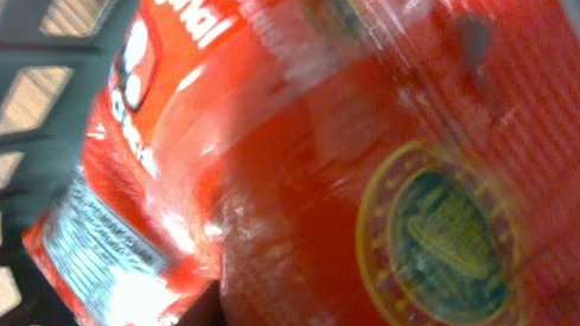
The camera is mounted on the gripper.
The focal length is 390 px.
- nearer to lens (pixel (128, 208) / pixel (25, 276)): Pixel (128, 208).
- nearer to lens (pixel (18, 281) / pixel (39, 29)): Pixel (39, 29).
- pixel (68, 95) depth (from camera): 10.2 centimeters.
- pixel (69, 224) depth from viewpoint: 10.5 centimeters.
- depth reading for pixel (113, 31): 9.4 centimeters.
